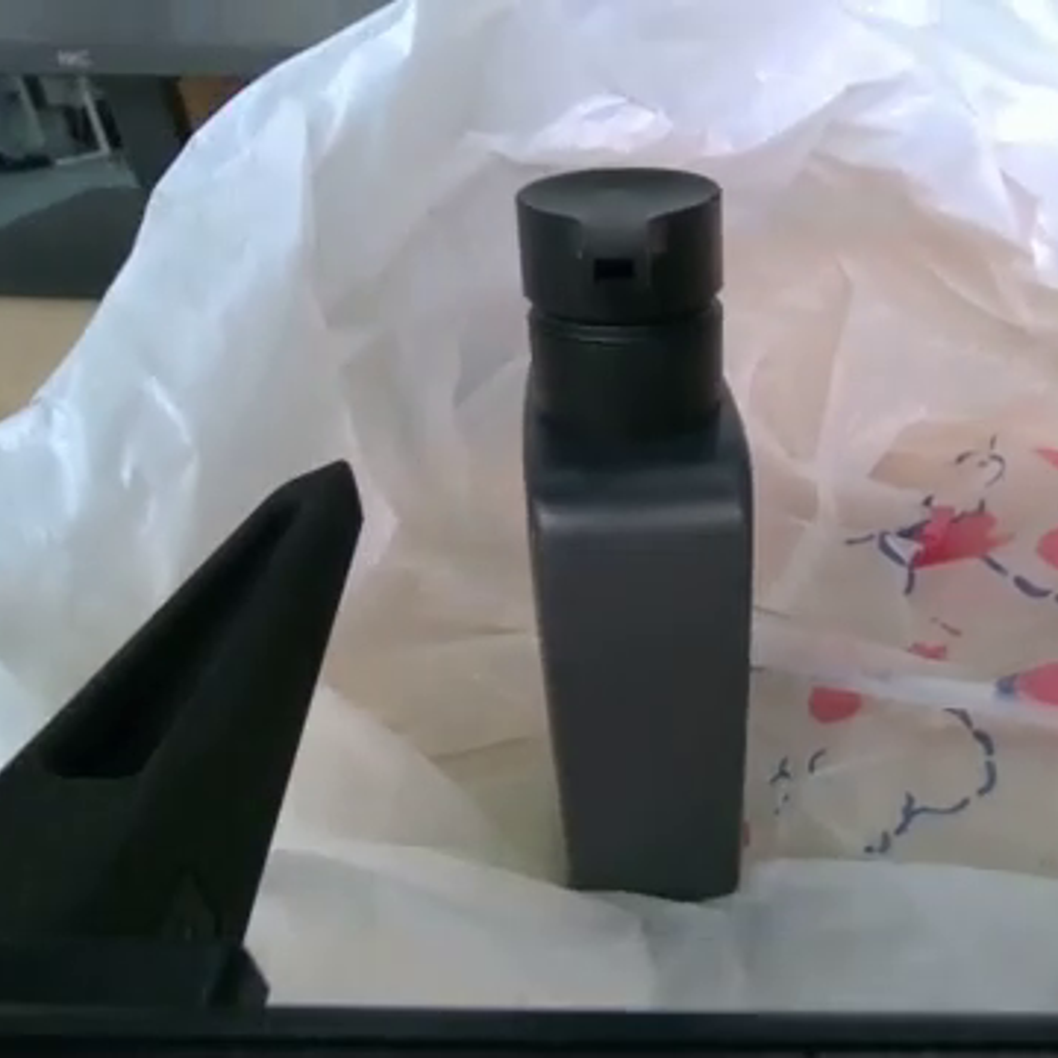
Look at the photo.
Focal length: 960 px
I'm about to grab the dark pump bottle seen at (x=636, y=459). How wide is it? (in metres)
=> Around 0.033 metres.
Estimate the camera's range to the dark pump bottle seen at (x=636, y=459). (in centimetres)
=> Around 14.7 centimetres.
